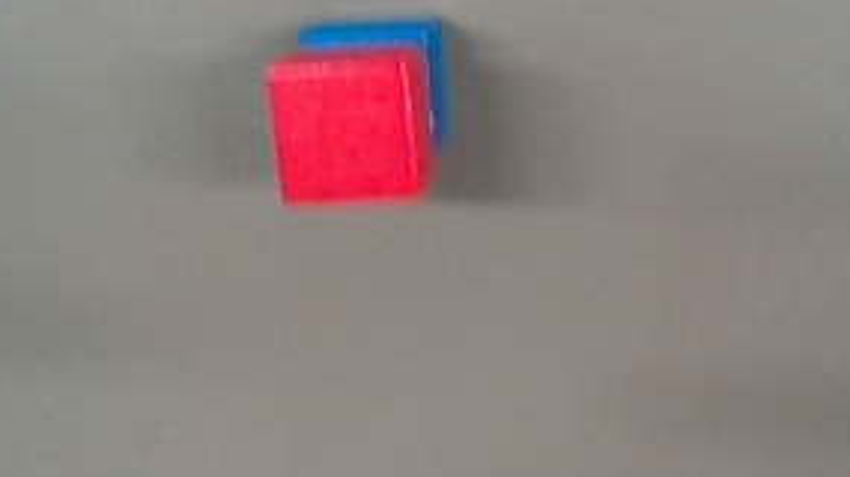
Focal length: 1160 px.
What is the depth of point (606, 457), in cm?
54.2
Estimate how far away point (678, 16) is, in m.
0.468
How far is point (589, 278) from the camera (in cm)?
51.1
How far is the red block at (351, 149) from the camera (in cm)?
38.4
